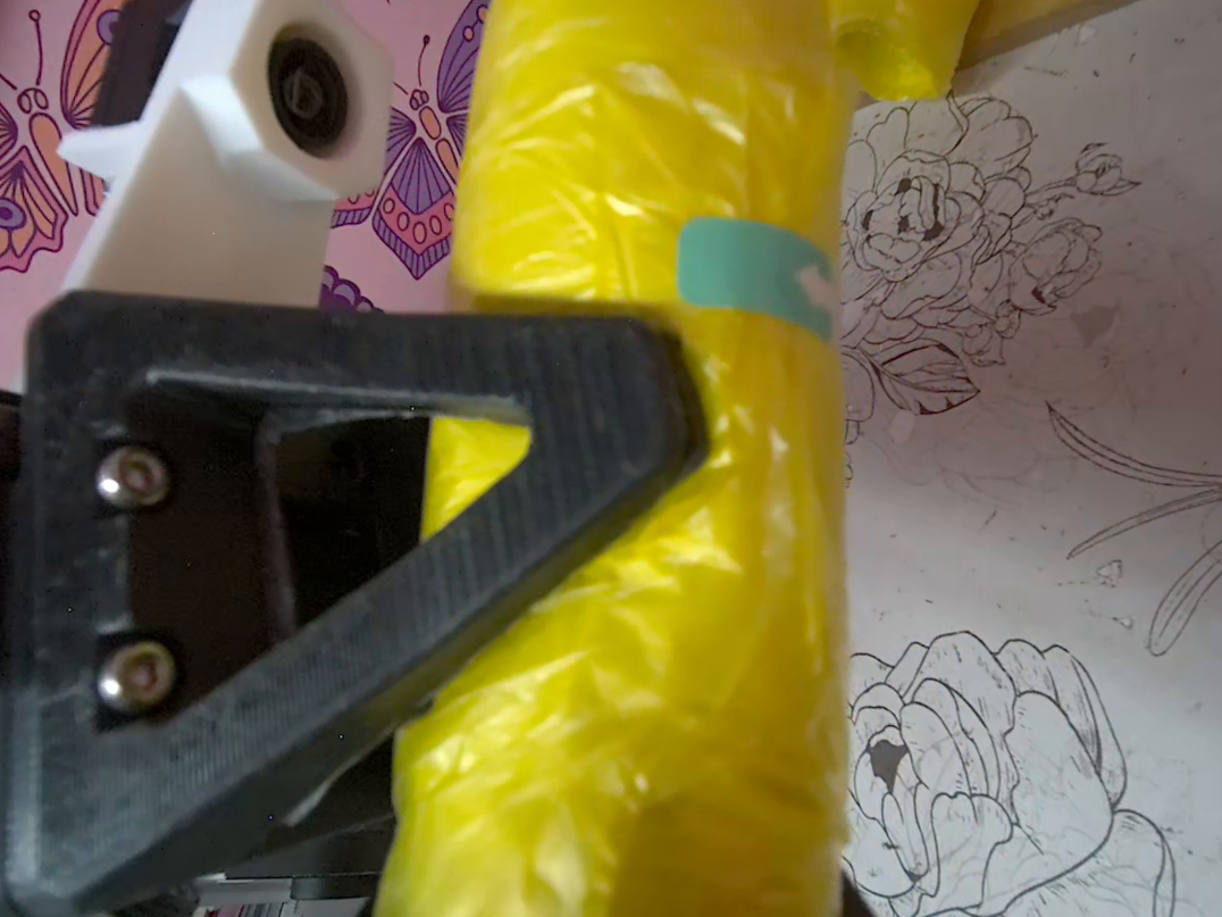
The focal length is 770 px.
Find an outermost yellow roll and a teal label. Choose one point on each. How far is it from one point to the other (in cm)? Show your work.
Outermost yellow roll: at (610, 888), depth ≈ 6.6 cm
Teal label: at (746, 267), depth ≈ 8.1 cm
Offset across the image ≈ 5.5 cm
Depth offset = 8.1 - 6.6 = 1.5 cm
Distance = √(offset across the image² + depth offset²) = √(5.5² + 1.5²) = 5.7 cm
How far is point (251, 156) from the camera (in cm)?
13.6
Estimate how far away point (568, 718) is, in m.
0.07
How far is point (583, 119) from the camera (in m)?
0.09
